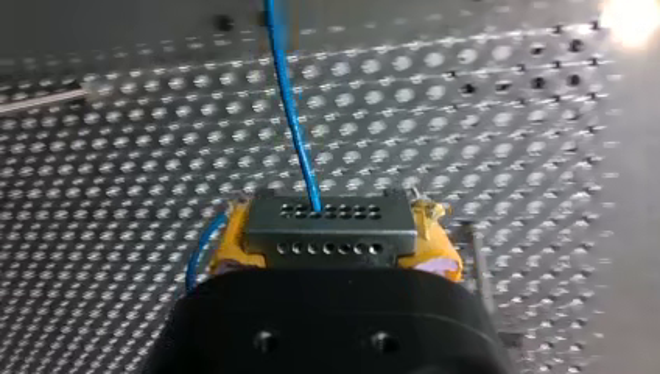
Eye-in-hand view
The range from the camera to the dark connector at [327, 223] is 117 mm.
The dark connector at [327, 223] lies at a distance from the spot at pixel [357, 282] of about 35 mm.
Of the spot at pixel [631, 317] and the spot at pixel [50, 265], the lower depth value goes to the spot at pixel [631, 317].
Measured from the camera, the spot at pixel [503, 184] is 312 mm away.
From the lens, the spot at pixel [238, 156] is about 348 mm away.
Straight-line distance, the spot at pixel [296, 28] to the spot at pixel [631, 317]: 303 mm.
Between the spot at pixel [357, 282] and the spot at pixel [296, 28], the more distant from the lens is the spot at pixel [296, 28].
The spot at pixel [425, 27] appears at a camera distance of 288 mm.
